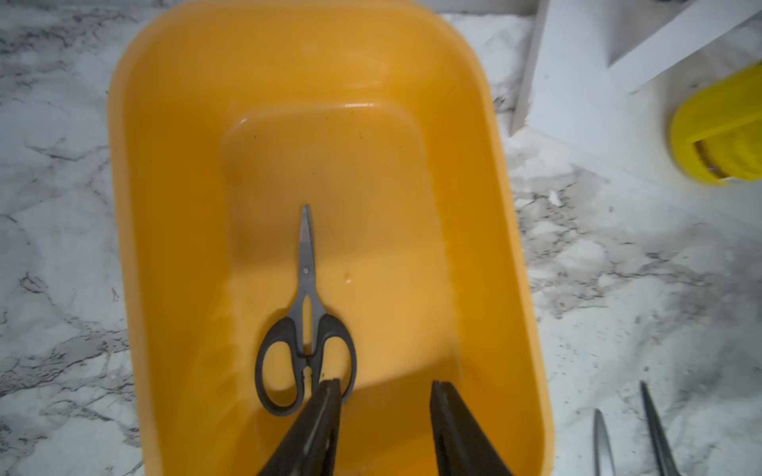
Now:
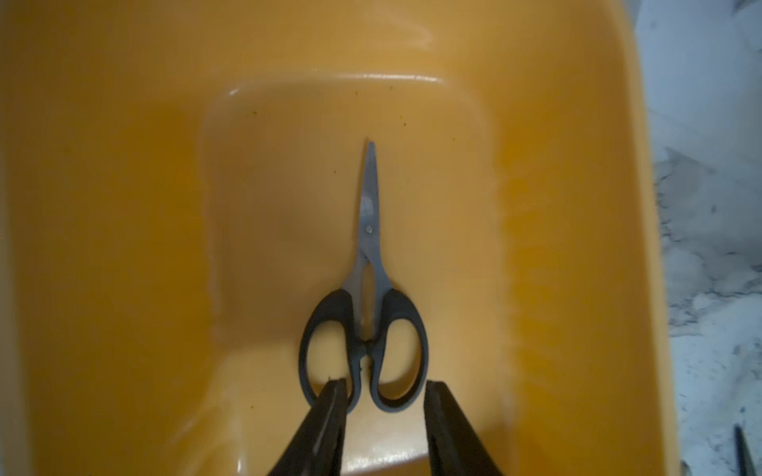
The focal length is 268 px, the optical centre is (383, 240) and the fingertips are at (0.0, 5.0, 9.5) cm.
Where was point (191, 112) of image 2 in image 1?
[214, 139]
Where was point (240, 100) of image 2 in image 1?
[247, 126]
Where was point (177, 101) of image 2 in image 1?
[206, 132]
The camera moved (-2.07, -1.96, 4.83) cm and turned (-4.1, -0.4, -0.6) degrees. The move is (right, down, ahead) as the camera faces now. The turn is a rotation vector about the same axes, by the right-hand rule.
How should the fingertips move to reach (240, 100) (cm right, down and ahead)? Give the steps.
In image 1: (247, 126)
Lens distortion: small
Without the rotation = (247, 126) rotated by (4.1, 0.4, 0.6) degrees = (246, 102)
Shift in x = 246 - 240 = 6 px, too small to triangulate
Depth: about 12.1 cm
Right of the camera: about -6.5 cm
Down from the camera: about -6.0 cm
From the fingertips = (right, down, depth) - fingertips = (-6.5, -6.0, 12.1) - (0.0, 5.0, 9.5) = (-6.5, -11.0, 2.6) cm
Would closing now pinch that exact spot? no
